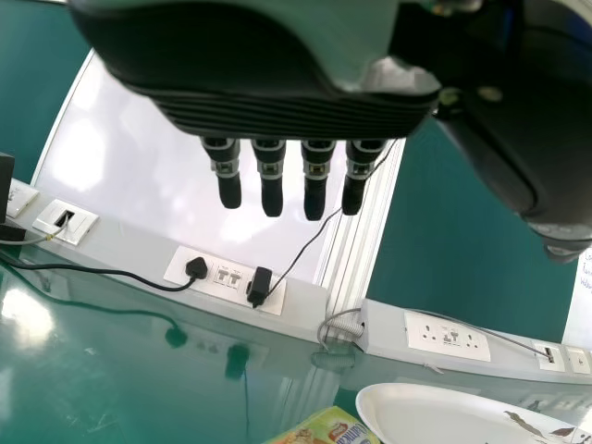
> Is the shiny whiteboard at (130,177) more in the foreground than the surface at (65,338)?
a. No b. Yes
a.
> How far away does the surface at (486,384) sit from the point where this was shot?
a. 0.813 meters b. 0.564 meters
b.
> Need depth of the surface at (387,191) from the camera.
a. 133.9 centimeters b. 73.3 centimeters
b.
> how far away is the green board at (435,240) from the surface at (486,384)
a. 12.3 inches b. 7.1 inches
a.
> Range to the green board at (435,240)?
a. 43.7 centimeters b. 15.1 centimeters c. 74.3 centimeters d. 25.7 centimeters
c.
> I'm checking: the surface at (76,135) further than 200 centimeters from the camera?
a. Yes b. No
b.
